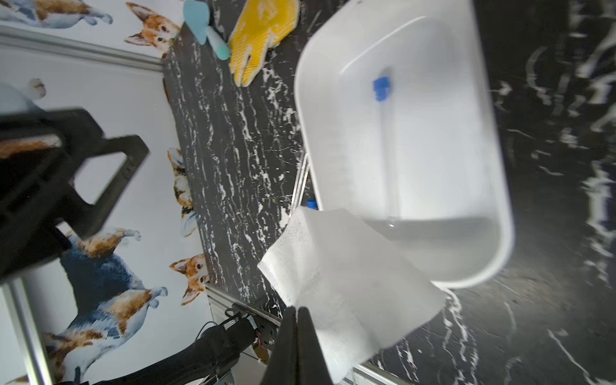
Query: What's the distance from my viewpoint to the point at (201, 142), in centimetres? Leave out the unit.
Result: 60.4
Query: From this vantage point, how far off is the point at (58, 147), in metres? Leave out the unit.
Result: 0.088
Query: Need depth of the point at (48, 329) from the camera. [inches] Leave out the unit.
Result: 20.5
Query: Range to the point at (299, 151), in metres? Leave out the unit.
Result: 0.358
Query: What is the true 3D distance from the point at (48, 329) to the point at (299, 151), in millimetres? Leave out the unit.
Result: 733
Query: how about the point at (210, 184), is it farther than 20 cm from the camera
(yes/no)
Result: Yes
